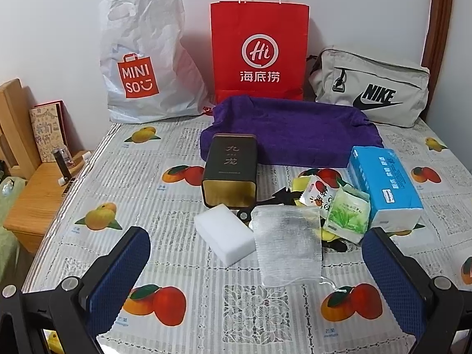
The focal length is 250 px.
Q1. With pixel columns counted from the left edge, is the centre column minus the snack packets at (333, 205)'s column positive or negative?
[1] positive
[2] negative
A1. 2

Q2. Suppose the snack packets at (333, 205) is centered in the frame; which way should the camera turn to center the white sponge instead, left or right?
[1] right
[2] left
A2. 2

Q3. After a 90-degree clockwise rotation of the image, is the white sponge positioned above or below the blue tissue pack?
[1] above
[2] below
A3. 1

